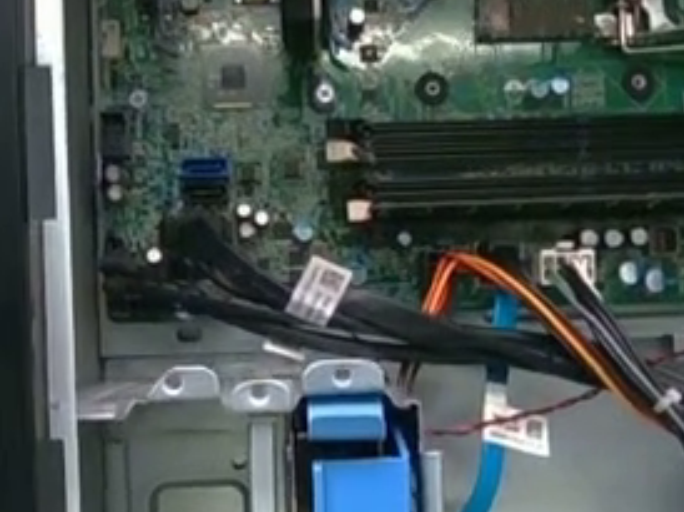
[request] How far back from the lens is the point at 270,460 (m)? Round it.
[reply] I'd estimate 0.21 metres.
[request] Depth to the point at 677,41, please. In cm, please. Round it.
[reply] Somewhere near 36 centimetres.
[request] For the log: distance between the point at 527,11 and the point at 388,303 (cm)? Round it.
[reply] Around 14 centimetres, point to point.
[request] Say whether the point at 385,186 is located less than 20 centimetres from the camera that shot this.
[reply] No.
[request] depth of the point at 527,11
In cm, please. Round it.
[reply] Around 36 centimetres.
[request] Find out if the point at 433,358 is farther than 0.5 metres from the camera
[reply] No.
